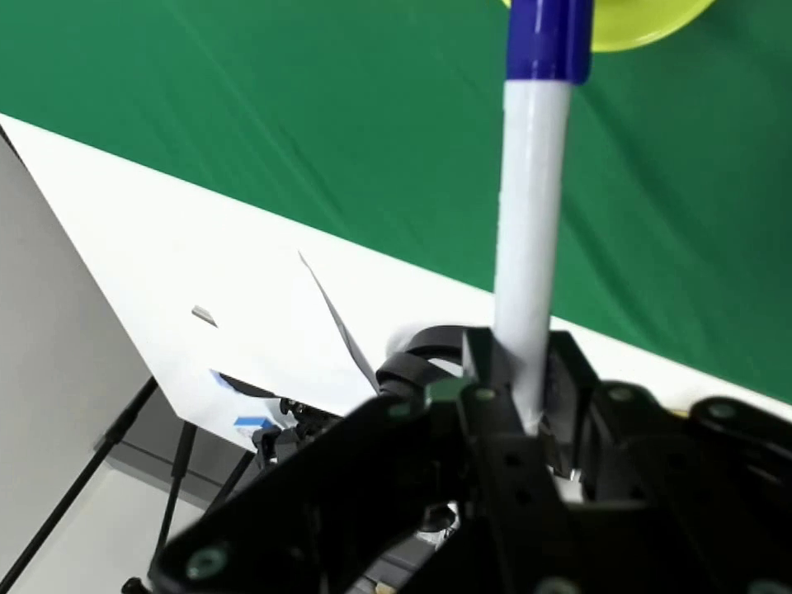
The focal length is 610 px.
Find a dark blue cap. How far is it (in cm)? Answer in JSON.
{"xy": [554, 63], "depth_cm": 13.3}
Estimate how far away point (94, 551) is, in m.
1.684
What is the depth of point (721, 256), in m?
0.378
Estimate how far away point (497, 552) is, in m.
0.077
